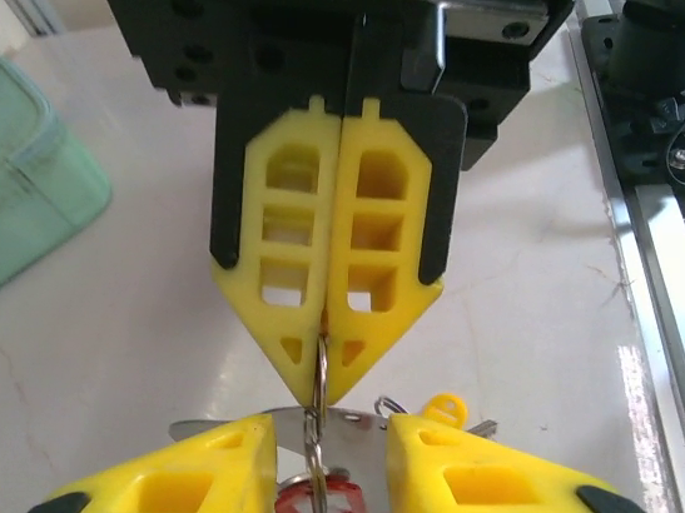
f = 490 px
(1) The yellow tag seen at <445, 408> right of hand? (Y/N)
Solution: Y
(2) Would you say the red-tagged key seen at <345, 498> is closer to the viewer than the yellow tag seen at <445, 408>, or farther from the viewer?
Solution: closer
(3) To steer the gripper toward the red-tagged key seen at <345, 498>, which vertical direction in the image is correct?
Solution: down
